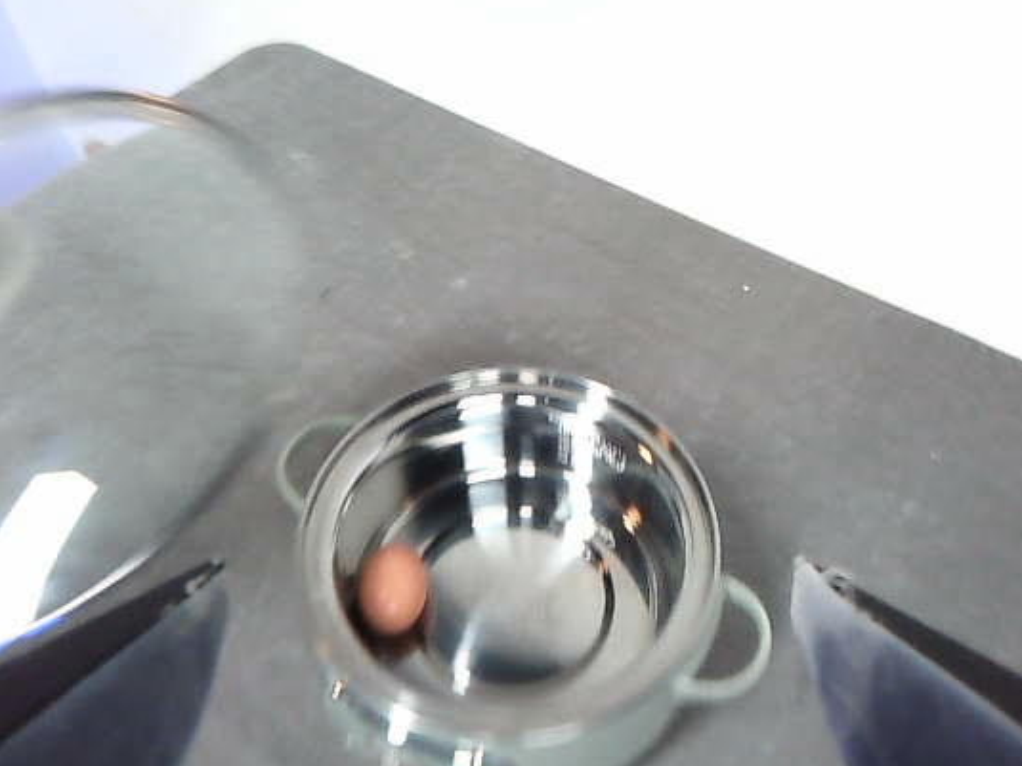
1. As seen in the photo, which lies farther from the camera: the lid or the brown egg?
lid
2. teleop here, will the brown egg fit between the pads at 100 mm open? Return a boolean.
True
